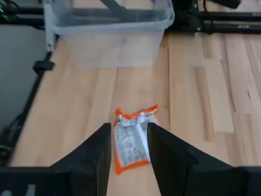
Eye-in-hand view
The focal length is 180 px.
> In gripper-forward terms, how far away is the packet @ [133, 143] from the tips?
Approx. 19.8 cm.
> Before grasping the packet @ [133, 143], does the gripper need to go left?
No
